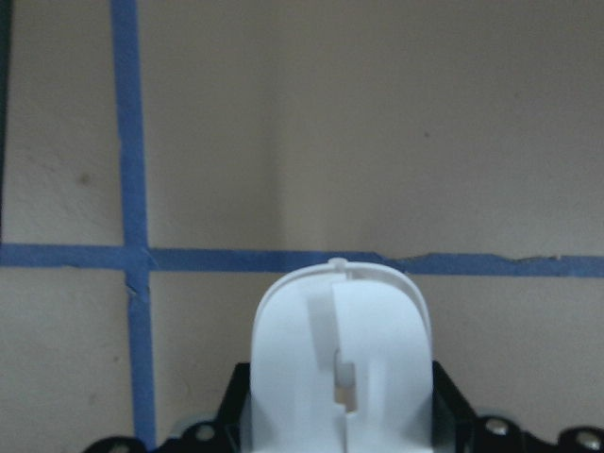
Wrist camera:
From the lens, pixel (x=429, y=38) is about 7.8in away.
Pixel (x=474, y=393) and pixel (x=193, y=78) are 7.9in apart.
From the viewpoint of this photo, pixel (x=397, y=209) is 8.0in away.
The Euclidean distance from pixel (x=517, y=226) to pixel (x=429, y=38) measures 3.8in.
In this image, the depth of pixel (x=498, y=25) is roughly 7.8in.
